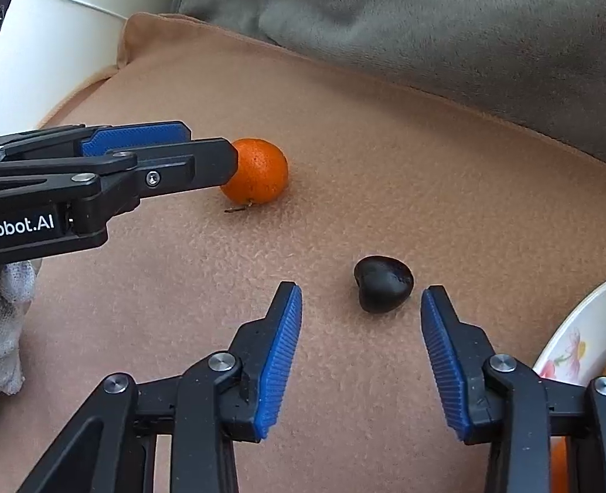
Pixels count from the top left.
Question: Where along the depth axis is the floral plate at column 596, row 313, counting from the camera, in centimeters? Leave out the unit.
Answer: 10.3

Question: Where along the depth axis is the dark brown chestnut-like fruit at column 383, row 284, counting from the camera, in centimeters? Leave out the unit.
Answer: 14.1

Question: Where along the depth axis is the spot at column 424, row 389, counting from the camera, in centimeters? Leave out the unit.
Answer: 13.1

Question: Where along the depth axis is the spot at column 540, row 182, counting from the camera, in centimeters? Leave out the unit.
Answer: 16.2

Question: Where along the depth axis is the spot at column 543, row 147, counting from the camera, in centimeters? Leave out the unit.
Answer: 16.4

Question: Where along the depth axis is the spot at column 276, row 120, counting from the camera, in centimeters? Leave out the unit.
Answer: 22.6

